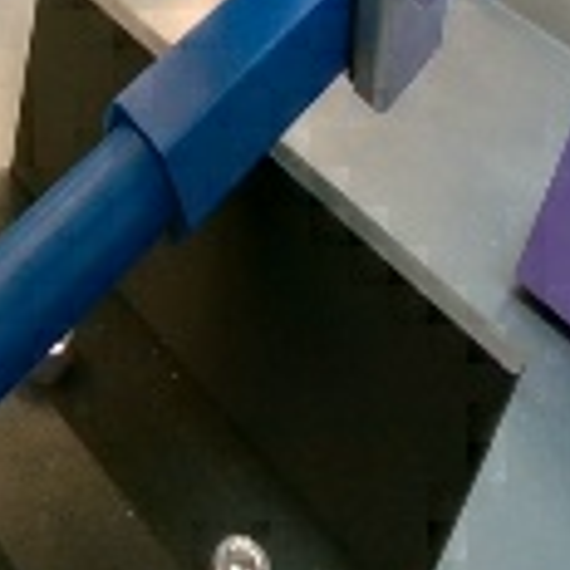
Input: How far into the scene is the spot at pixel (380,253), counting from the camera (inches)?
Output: Estimated at 5.1in.
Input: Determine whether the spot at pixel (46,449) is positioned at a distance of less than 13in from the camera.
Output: yes
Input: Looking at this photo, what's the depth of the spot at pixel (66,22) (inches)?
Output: I'd say 6.5in.
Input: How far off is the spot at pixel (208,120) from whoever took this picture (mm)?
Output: It's 122mm away.
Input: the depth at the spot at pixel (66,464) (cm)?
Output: The camera is 13.6cm from the spot at pixel (66,464).
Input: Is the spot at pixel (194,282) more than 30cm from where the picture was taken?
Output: no
